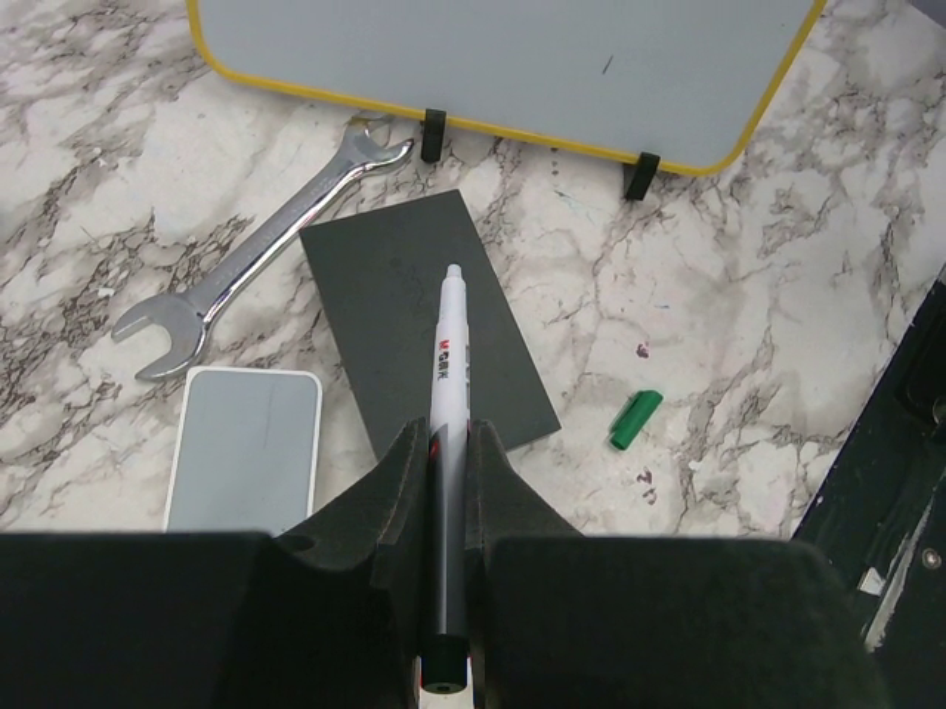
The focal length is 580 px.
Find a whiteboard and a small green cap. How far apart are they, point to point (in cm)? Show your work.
Whiteboard: at (618, 80), depth ≈ 32.5 cm
Small green cap: at (639, 409), depth ≈ 34.7 cm
Gap across the image ≈ 18.8 cm
Depth gap = 34.7 - 32.5 = 2.2 cm
Total distance = √(gap across the image² + depth gap²) = √(18.8² + 2.2²) = 18.9 cm
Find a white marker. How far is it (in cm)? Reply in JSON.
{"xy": [445, 649], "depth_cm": 9.3}
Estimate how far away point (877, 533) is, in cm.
35.7
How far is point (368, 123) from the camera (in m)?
0.386
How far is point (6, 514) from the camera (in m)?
0.285
